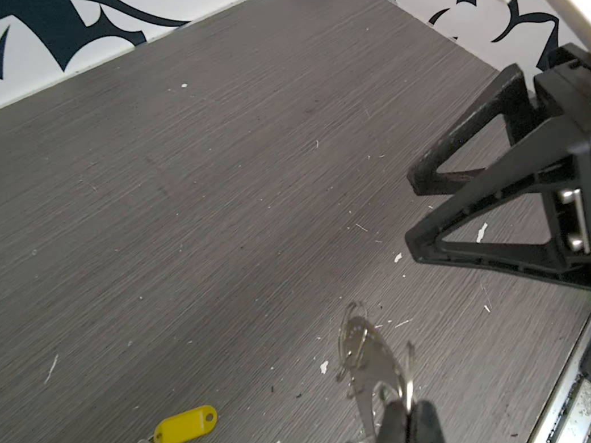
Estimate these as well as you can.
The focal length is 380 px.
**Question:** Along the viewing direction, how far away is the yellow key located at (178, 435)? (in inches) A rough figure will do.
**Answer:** 15 in.

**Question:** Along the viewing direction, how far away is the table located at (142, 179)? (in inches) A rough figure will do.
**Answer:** 21 in.

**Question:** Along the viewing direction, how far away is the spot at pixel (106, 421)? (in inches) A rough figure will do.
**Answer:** 16 in.

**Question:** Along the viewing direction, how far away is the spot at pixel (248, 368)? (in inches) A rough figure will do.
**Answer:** 16 in.

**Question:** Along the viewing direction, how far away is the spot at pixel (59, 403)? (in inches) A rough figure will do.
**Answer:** 16 in.

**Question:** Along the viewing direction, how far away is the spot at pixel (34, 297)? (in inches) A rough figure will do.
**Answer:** 18 in.

